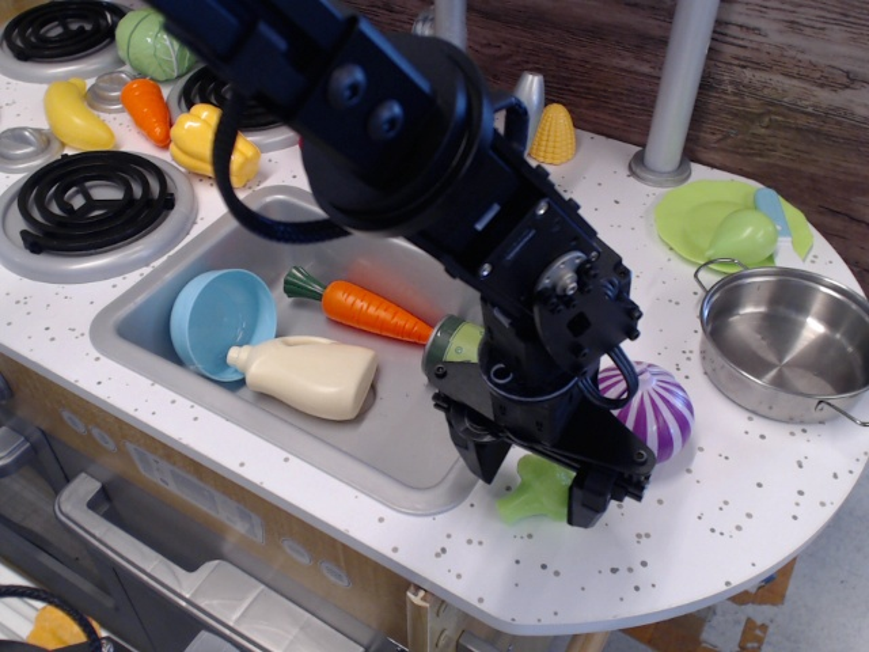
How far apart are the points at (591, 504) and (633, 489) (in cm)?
2.0
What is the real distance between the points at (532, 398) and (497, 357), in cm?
2.2
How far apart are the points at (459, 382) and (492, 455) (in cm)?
5.5
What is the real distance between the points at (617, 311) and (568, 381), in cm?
3.6
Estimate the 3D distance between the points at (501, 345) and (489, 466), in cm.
11.7
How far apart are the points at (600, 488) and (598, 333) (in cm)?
8.7
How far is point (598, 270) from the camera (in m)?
0.248
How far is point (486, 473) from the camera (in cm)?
39.4
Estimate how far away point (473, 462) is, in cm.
38.1
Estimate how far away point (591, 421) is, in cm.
33.5
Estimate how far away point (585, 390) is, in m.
0.341
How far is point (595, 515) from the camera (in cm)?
35.2
